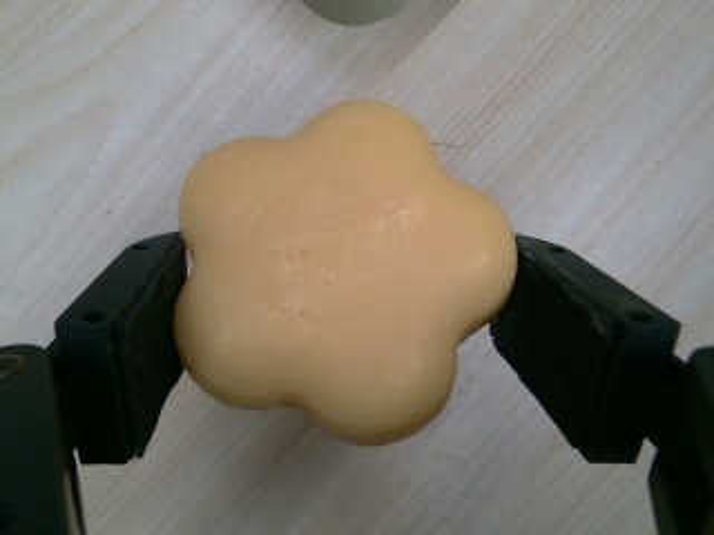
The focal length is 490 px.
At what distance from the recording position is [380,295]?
0.255ft

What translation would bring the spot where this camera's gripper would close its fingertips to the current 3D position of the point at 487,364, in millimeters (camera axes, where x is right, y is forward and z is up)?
(40, 39, -27)

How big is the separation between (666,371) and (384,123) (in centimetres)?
5.9

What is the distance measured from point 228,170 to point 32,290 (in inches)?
3.78

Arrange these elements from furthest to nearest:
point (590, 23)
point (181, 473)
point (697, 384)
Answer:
point (590, 23) → point (181, 473) → point (697, 384)

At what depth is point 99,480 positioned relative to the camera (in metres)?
0.136

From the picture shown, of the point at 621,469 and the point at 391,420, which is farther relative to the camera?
the point at 621,469

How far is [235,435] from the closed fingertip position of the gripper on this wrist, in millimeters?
66

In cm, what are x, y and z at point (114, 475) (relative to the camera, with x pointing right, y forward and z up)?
(-7.1, 13.6, -6.2)

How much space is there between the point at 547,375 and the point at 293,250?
0.049 m

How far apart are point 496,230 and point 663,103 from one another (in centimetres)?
11.8

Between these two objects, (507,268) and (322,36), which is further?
(322,36)

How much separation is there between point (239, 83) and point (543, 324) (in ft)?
0.377

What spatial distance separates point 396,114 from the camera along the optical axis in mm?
89

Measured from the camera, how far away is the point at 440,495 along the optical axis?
14.6cm

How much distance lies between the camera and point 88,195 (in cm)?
14.2

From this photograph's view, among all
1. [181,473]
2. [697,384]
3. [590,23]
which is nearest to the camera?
[697,384]

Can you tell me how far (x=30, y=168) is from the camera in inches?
5.53

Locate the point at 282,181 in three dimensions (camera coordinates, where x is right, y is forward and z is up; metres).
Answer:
(-0.013, 0.083, 0.015)

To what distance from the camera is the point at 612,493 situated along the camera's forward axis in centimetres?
15.2

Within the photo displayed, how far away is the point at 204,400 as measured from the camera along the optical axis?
0.141 m

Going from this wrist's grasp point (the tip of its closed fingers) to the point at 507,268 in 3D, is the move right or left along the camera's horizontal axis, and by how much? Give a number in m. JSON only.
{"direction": "right", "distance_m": 0.026}

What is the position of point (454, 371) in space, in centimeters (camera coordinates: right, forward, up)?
(1.6, 8.1, -1.7)

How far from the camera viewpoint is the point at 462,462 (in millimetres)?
148

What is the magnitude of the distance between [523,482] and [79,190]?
161 millimetres

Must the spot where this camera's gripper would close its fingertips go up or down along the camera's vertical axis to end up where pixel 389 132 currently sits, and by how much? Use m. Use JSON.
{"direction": "up", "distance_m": 0.026}

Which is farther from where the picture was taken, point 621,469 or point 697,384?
point 621,469
